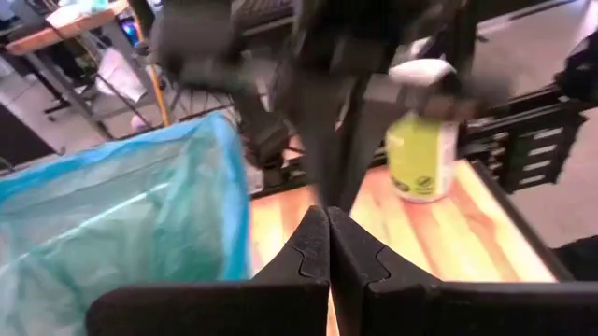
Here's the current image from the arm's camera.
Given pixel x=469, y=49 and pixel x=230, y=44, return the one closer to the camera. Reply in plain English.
Pixel x=230, y=44, I think.
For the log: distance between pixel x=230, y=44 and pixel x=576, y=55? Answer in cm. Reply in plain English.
About 66.5 centimeters, straight-line.
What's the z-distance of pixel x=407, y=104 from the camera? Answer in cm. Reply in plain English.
Around 15.0 centimeters.
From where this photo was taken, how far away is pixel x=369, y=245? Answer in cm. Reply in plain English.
Around 7.6 centimeters.
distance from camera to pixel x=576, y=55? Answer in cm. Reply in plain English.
Depth: 52.8 centimeters.
